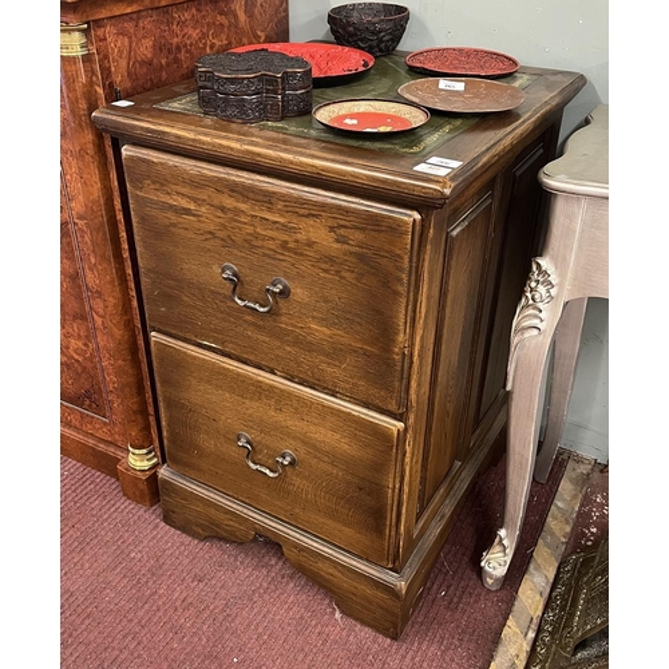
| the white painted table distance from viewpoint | 6 feet |
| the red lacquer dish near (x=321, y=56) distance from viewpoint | 6 feet |
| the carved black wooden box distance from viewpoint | 5 feet |
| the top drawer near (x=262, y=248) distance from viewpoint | 6 feet |
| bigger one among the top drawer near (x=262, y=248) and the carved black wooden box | The top drawer |
